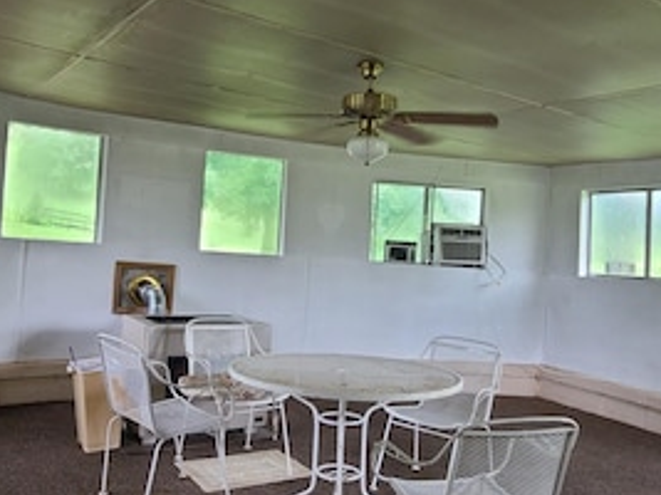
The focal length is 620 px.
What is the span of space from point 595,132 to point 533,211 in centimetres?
195

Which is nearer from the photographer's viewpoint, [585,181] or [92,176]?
[92,176]

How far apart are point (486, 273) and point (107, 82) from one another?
4225 millimetres

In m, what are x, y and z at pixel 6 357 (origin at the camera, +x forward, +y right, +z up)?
(4.80, -2.58, -0.87)

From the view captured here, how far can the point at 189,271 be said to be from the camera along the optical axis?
550cm

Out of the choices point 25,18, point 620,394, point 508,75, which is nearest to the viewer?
point 25,18

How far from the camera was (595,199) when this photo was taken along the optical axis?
6.50m

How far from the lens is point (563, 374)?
21.1ft

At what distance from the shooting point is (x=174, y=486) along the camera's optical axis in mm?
3427

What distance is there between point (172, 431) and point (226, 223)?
3028mm

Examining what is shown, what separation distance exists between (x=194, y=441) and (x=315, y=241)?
2319mm

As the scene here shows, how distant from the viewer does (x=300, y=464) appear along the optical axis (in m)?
3.96

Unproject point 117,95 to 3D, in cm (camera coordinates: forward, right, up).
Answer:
(448, -158, 113)

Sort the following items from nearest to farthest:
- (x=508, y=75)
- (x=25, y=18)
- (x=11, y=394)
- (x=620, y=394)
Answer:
1. (x=25, y=18)
2. (x=508, y=75)
3. (x=11, y=394)
4. (x=620, y=394)

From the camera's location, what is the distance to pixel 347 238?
20.1ft

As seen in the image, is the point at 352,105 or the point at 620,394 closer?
the point at 352,105

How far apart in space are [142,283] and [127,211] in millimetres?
630

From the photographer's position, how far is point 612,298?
614cm

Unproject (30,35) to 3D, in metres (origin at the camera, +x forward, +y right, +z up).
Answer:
(3.23, -1.61, 1.14)

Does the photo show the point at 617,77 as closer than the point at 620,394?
Yes

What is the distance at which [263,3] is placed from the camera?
262cm

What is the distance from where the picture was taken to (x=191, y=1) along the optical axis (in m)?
2.64

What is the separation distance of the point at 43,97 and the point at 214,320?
2.22m
